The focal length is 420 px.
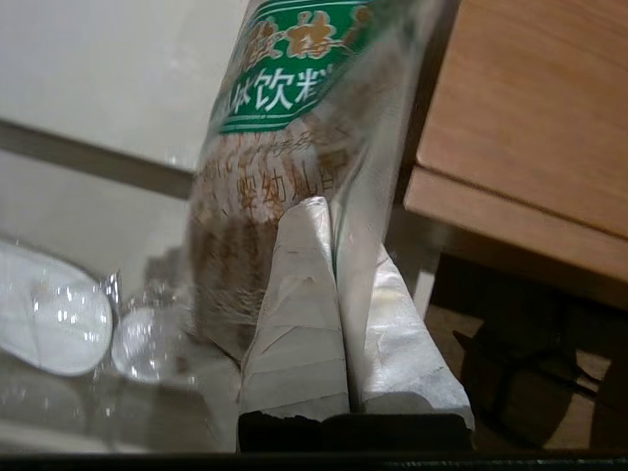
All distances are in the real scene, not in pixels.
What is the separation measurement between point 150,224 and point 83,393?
0.208 meters

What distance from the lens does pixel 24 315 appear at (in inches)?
17.75

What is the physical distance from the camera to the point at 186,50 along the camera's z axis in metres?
0.327

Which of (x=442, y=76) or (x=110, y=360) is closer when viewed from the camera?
(x=442, y=76)

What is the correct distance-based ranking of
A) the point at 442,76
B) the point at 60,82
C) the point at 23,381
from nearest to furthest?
the point at 442,76, the point at 60,82, the point at 23,381

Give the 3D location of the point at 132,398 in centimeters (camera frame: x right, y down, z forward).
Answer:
(-21.2, 19.0, 47.2)

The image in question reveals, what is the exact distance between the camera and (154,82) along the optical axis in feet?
1.055

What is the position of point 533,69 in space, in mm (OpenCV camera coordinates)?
(108, -82, 209)

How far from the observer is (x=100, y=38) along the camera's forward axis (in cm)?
31.4

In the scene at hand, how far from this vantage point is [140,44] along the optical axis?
12.60 inches

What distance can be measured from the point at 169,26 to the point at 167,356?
355 mm

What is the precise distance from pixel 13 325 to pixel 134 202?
193mm

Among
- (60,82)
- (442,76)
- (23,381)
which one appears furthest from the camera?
(23,381)

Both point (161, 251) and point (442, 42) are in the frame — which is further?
point (161, 251)

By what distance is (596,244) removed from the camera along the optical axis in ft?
0.704

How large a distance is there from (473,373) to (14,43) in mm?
1098

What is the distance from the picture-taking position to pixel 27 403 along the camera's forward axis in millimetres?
399

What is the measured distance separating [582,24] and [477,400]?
3.405 feet

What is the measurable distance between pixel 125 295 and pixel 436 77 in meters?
0.448

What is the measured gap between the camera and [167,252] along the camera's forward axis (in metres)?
0.520

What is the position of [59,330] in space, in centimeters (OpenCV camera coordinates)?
(-29.0, 10.7, 45.6)

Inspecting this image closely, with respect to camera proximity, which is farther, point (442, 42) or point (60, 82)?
point (60, 82)

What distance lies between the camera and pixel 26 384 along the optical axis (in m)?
0.432
